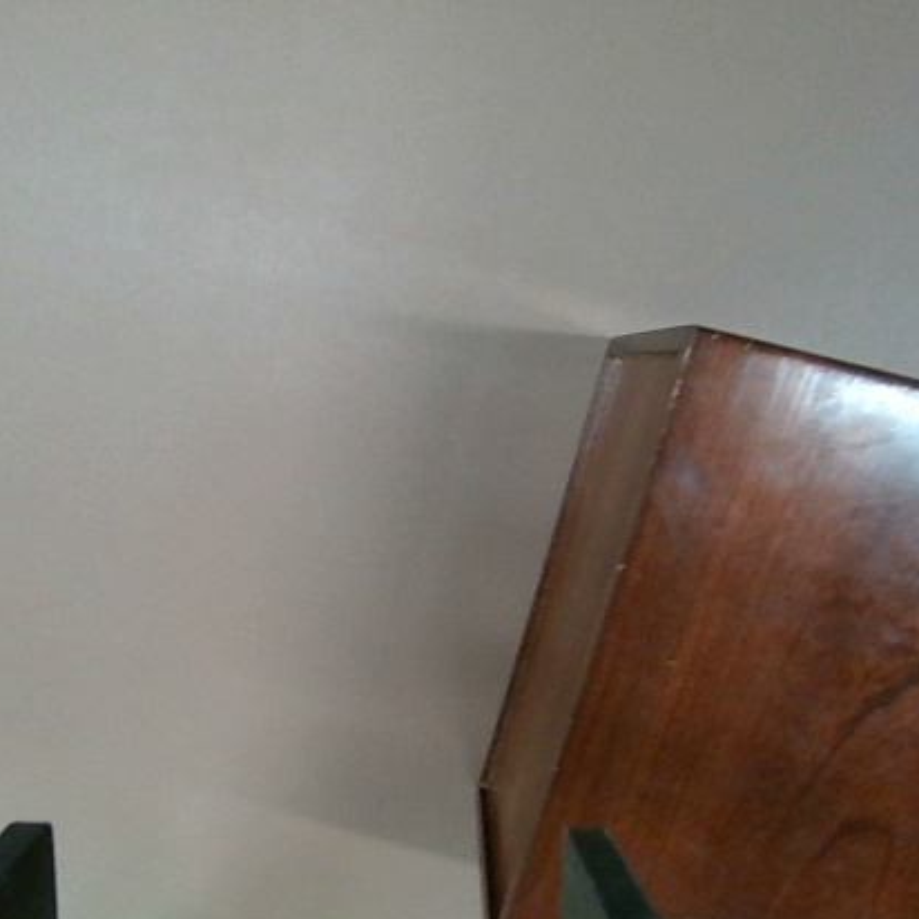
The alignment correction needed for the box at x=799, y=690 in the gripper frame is 21.6 cm right and 2.7 cm down.
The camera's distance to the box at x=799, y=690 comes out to 40.4 cm.
